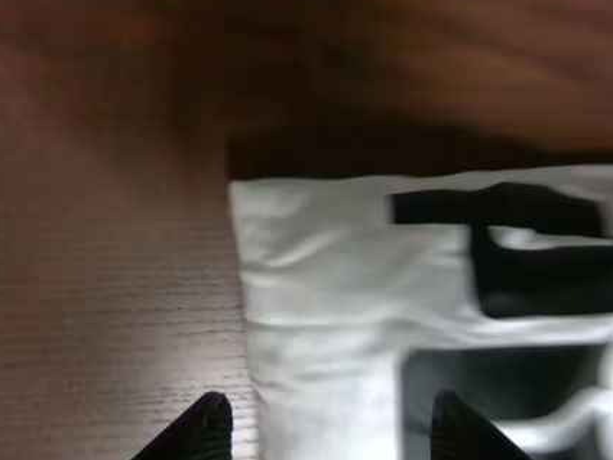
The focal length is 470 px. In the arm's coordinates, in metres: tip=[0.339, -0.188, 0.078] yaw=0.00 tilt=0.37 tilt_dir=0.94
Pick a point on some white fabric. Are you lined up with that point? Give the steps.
White fabric: at (356, 288)
Where the gripper would land: (277, 326)
Offset right in the picture ≈ 0.024 m
Offset up in the picture ≈ 0.012 m
Picture right, in the arm's axes = (cos(yaw), sin(yaw)) = (cos(0.00), sin(0.00)) = (1.000, 0.000)
Picture up, in the arm's axes = (-sin(yaw), cos(yaw)) = (0.000, 1.000)
Move = offset right * picture right + offset up * picture up = 0.024 * (1.000, 0.000) + 0.012 * (0.000, 1.000) = (0.024, 0.012) m
New position = tip + move = (0.339, -0.188) + (0.024, 0.012) = (0.363, -0.176) m
Length of the move = sqrt(0.024^2 + 0.012^2) = 0.027 m
Lined up (within 0.02 m)? 0.027 >= 0.02, so no
